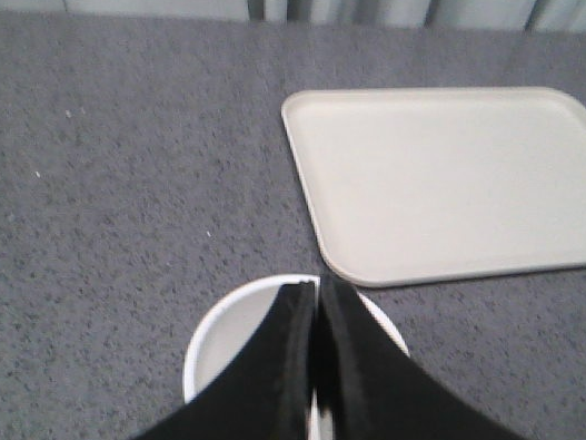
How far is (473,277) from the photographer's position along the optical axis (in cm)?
37.6

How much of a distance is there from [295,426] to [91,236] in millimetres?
324

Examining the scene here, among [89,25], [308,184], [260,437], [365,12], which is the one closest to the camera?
[260,437]

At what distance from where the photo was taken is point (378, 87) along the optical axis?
1.734 ft

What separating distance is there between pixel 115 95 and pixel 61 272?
188 millimetres

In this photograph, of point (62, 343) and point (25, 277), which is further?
point (25, 277)

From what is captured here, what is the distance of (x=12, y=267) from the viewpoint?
34.2 cm

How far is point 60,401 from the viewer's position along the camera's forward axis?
0.292 metres

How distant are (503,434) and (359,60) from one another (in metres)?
0.534

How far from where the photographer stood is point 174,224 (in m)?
0.379

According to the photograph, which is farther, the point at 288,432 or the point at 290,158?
the point at 290,158

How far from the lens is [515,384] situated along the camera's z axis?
0.325m

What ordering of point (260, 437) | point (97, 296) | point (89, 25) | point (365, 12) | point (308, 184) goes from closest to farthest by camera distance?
point (260, 437) → point (97, 296) → point (308, 184) → point (89, 25) → point (365, 12)

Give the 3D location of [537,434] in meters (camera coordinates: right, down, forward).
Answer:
(0.136, 0.119, 0.306)

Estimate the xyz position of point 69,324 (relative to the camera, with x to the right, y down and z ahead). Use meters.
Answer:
(-0.127, 0.059, 0.321)

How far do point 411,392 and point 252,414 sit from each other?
0.021 m

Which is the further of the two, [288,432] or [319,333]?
[319,333]

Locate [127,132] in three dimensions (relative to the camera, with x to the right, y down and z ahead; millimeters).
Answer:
(-132, -70, 439)

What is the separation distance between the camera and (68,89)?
0.468 meters

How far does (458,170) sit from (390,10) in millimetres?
266

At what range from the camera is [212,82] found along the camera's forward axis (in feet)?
1.641

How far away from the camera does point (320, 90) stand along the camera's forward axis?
1.678 feet

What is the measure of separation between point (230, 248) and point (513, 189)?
0.239 m
